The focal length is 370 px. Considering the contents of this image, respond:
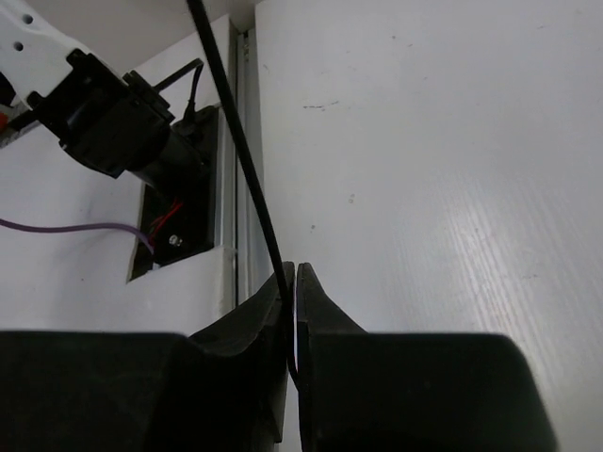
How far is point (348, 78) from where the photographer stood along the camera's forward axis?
0.38 m

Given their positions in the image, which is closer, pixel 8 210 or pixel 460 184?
pixel 460 184

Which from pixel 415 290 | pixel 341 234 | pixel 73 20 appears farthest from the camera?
pixel 73 20

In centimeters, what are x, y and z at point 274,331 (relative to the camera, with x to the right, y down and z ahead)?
(-0.8, 2.4, 8.1)

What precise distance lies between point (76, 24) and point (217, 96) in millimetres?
281

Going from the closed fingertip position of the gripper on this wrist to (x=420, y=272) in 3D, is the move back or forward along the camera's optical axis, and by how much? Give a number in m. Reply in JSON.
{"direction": "forward", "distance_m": 0.107}

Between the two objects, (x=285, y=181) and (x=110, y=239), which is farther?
(x=110, y=239)

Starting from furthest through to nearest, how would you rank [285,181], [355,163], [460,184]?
[285,181] > [355,163] > [460,184]

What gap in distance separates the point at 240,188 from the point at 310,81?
14.1 cm

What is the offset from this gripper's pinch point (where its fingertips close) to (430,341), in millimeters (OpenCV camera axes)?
(17, -8, -116)

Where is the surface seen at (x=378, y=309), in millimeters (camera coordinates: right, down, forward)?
(48, 60, 258)

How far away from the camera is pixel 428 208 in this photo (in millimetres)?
275

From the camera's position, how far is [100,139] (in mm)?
299

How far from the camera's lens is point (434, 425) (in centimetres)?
2.9

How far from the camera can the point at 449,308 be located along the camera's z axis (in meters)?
0.24

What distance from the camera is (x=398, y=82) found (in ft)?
1.13

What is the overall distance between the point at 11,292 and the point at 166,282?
286 mm

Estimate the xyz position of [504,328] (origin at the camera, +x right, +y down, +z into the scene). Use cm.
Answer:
(11.6, 6.2, 21.8)

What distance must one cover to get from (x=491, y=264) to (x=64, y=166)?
619 millimetres

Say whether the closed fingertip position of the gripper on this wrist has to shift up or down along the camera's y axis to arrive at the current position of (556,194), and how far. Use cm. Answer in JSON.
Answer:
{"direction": "up", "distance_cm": 3.8}

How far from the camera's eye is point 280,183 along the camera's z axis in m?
0.35

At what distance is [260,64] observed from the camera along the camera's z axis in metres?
0.46

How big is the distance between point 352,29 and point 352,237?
25.8cm

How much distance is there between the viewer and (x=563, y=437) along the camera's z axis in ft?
0.61

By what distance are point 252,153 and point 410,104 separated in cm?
16.8

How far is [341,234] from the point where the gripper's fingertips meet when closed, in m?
0.15

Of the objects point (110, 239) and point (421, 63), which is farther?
point (110, 239)
